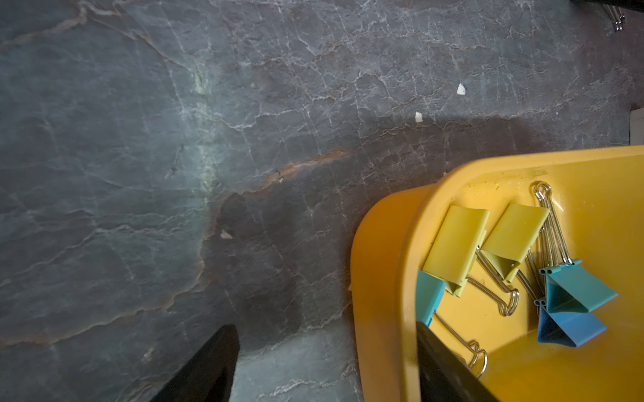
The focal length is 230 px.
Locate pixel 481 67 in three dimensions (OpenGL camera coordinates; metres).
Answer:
(0.129, 0.101, -0.189)

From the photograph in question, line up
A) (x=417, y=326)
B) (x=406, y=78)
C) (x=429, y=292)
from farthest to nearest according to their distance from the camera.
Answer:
(x=406, y=78), (x=429, y=292), (x=417, y=326)

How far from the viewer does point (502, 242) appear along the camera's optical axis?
17.2 cm

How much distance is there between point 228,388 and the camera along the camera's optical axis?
0.09 metres

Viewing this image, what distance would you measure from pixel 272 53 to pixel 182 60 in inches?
1.78

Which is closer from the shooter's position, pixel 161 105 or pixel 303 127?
pixel 161 105

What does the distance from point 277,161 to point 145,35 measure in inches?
3.19

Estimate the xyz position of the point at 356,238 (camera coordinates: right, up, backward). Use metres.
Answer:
(0.020, -0.020, -0.137)

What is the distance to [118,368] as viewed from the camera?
102 millimetres

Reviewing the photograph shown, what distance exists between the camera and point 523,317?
0.646 feet

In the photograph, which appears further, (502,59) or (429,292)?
(502,59)

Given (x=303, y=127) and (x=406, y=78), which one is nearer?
(x=303, y=127)

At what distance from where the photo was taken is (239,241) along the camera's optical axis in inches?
4.79

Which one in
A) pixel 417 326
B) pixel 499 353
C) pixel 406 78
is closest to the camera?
pixel 417 326

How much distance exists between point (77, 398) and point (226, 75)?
5.96 inches

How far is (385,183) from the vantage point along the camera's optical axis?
155mm

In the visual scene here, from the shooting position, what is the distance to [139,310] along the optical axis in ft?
0.35

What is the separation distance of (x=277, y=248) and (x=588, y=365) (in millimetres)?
262

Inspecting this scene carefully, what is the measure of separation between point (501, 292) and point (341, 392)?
0.476 ft

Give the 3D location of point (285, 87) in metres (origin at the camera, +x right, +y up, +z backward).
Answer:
(-0.021, 0.060, -0.133)

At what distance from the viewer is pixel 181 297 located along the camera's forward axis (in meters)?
0.11

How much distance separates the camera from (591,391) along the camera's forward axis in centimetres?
17.0

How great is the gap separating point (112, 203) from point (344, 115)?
0.13 metres
